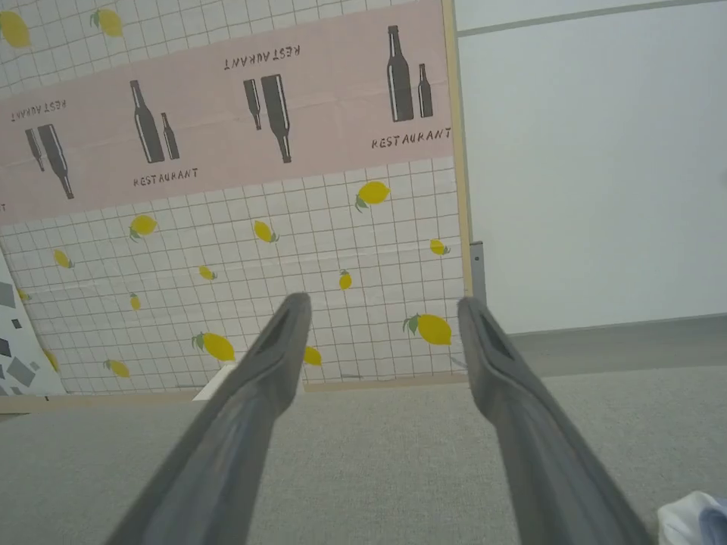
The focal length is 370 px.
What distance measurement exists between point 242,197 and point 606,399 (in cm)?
77.0

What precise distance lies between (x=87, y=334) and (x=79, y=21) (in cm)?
77.3

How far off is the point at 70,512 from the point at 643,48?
1229 millimetres

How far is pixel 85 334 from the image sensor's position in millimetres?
1036

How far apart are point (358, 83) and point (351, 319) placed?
1.702 ft

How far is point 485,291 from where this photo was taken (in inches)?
39.39

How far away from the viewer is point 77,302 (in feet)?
3.302

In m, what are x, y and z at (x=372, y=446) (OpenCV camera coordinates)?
(0.009, 0.162, 0.346)

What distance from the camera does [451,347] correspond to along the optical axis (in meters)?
0.880

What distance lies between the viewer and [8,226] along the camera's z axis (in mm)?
964

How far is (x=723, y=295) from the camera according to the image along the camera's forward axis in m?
0.913

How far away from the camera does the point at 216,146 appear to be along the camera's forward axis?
82.4cm

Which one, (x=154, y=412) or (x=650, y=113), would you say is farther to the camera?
(x=650, y=113)

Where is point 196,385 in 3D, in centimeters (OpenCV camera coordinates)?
(-45.8, 31.2, 103.0)

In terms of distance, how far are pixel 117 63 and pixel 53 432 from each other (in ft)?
2.456

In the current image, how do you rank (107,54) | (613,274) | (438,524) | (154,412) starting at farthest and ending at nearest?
(613,274) → (107,54) → (154,412) → (438,524)

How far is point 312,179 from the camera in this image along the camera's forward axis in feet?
2.673

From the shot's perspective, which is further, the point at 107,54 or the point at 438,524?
the point at 107,54

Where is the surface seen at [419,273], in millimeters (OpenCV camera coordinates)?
(127, 3, 838)

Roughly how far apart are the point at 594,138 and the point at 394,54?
20.31 inches

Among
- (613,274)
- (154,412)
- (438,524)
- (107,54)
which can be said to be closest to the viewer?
(438,524)

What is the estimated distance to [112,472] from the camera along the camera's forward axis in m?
0.370

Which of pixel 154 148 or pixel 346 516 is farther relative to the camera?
pixel 154 148
